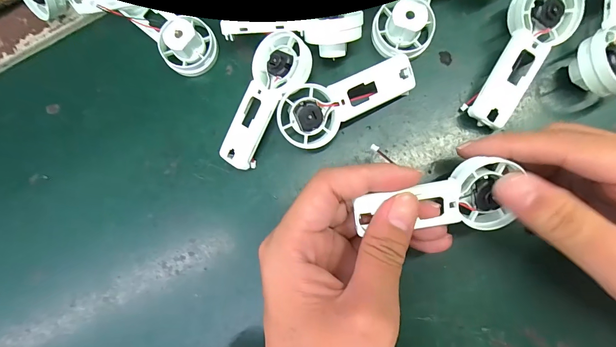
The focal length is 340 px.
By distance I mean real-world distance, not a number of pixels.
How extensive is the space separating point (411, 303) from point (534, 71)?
16.4 centimetres

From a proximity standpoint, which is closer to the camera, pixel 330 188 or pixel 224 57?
pixel 330 188

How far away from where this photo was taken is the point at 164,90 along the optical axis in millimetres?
252

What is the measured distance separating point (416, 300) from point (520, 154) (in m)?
0.111

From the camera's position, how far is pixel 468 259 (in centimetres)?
21.6

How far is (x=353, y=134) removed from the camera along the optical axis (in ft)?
0.767

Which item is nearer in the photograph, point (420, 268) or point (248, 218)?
point (420, 268)

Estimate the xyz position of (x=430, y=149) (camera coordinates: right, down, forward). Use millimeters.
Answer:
(83, -16, 227)

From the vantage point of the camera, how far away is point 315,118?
0.211 metres

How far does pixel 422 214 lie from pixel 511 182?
0.146 feet

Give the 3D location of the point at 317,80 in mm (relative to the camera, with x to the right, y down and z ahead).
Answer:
(7, -65, 237)

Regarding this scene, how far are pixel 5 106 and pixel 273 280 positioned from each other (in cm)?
26.9

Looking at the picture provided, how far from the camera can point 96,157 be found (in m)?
0.253

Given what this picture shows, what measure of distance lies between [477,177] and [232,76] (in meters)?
0.177

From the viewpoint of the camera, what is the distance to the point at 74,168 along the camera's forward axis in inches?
9.99

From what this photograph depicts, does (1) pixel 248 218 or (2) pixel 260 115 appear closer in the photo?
(2) pixel 260 115

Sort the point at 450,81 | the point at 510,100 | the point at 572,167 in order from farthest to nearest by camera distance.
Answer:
the point at 450,81
the point at 510,100
the point at 572,167

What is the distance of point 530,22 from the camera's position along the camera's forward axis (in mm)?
203

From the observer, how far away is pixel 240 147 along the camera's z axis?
0.734 feet

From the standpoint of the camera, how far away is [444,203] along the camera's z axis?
179mm

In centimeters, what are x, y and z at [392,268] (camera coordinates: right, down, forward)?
(4.0, 4.5, 15.9)

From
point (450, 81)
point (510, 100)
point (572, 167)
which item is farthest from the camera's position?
point (450, 81)

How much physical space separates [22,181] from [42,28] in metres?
0.124
